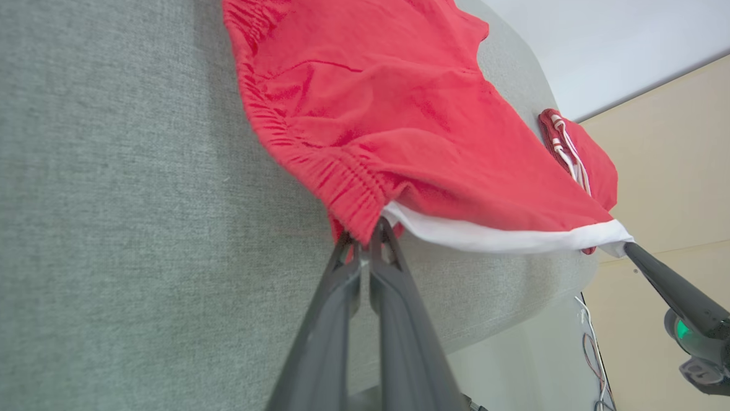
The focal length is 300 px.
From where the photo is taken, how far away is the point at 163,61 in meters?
0.132

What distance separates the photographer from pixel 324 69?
0.534 ft

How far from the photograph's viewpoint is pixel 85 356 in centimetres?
9.4

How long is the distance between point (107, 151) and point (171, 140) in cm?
2.3

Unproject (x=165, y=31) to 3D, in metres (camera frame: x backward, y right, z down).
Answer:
(-0.136, -0.094, -0.082)

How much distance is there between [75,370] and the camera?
3.62 inches

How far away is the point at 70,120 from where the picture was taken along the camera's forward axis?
10.5 cm

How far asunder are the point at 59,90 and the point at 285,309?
0.125m

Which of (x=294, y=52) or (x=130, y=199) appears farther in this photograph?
(x=294, y=52)

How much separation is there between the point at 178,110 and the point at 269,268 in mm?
81

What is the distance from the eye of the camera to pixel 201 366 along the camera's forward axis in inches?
4.54

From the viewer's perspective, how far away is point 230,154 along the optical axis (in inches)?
5.53

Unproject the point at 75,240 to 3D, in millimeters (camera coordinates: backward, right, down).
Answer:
(-98, -97, 12)

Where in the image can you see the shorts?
(385, 123)

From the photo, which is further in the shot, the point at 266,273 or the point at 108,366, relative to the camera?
the point at 266,273

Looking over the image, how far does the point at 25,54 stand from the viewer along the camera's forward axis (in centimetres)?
10.1
